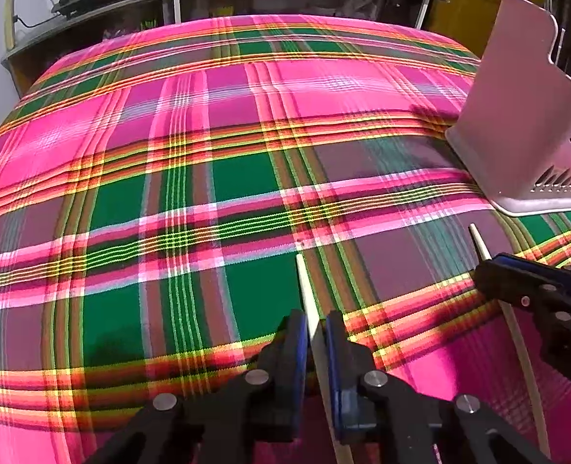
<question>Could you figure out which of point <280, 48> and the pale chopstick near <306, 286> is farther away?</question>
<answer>point <280, 48></answer>
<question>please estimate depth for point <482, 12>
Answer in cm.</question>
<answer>98.8 centimeters</answer>
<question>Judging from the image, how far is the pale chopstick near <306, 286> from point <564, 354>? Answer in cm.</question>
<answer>11.4 centimeters</answer>
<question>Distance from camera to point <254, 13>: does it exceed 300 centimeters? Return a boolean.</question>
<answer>false</answer>
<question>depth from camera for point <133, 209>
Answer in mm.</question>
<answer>157 millimeters</answer>
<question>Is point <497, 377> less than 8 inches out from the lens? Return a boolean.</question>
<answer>true</answer>
